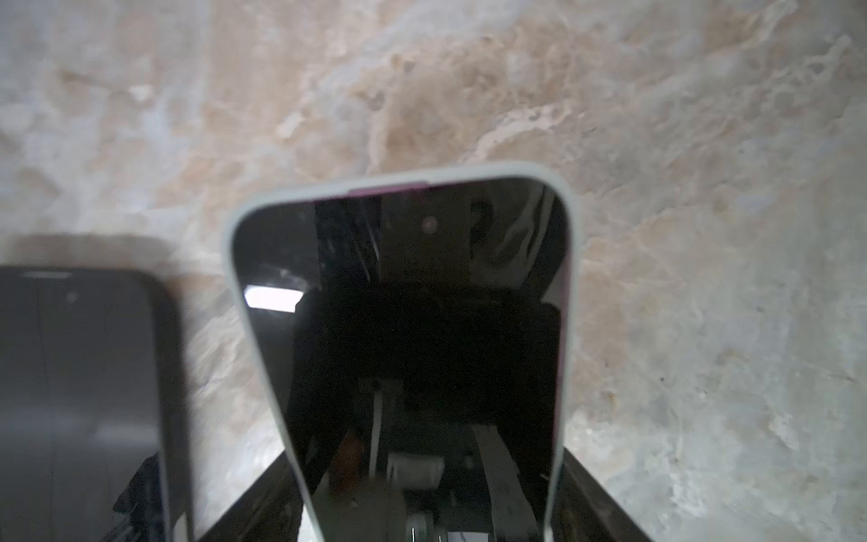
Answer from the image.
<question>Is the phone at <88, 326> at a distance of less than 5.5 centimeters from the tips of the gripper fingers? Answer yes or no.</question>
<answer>No</answer>
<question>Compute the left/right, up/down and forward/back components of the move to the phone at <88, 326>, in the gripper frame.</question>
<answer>Left by 11.5 centimeters / up by 2.9 centimeters / forward by 3.1 centimeters</answer>
